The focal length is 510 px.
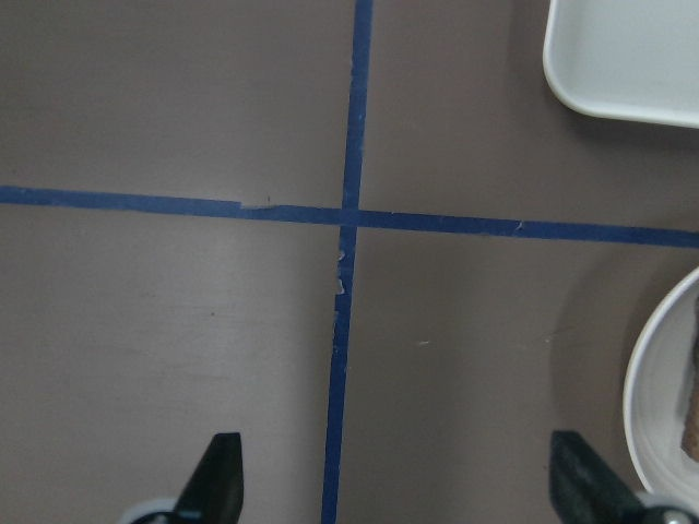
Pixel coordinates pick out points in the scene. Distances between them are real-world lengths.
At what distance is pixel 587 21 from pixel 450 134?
94 mm

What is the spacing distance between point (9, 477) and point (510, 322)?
13.28 inches

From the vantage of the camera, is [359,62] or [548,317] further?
[548,317]

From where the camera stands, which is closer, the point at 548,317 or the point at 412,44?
the point at 412,44

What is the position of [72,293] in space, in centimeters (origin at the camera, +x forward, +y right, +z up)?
(30.7, -16.9, -1.8)

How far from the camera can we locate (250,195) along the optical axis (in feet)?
0.969

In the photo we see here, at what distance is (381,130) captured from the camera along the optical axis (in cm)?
28.8

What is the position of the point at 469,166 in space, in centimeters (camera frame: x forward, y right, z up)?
(29.2, 6.7, 5.6)

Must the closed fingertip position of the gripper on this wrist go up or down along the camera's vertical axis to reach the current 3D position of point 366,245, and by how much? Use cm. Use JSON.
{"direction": "up", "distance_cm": 6.9}

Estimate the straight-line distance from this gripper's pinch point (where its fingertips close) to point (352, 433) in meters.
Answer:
0.169

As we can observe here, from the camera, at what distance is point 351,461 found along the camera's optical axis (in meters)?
0.325

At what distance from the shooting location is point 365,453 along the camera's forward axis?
1.062ft

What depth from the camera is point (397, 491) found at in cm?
32.8

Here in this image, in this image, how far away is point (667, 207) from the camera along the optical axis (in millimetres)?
295

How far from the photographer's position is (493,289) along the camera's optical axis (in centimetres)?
30.4

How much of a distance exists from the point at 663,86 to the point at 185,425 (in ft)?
1.136

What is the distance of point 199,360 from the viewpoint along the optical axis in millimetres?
313

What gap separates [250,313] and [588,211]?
209 mm

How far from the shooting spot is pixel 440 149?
11.41 inches

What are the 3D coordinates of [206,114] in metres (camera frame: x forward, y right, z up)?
(0.287, -0.083, 0.085)

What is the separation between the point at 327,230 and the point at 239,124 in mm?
78

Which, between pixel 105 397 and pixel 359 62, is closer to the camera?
pixel 359 62

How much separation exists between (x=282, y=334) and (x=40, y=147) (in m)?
0.177

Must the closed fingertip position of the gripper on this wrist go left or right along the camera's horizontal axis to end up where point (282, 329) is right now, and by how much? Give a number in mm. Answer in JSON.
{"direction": "left", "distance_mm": 55}

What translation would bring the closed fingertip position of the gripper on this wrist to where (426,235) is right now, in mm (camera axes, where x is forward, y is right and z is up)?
(139, 31, 74)
